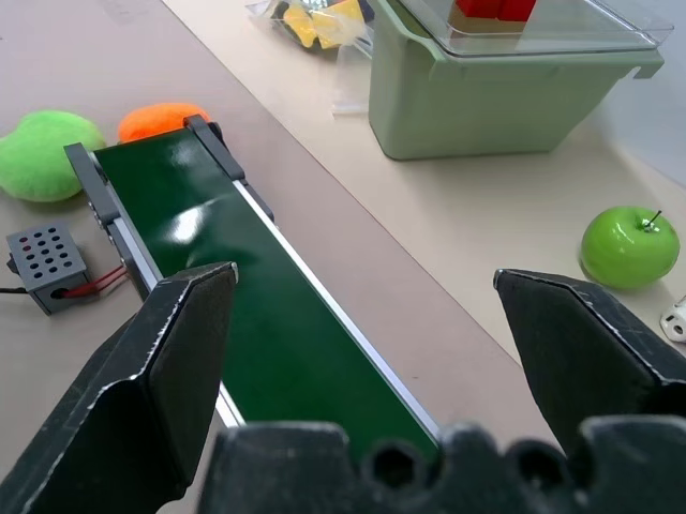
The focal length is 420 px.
Let me know the depth of the surface at [625, 244]. I need it in meters. Use a full sentence. The distance between the lens and the surface at [625, 244] is 0.356 m.
The surface at [138, 145] further away than the surface at [404, 146]? Write 1 for yes and 0 for no. 0
Estimate depth: the surface at [174, 180]. I need it in meters. Use a full sentence. The camera sees the surface at [174, 180] at a depth of 0.317 m.
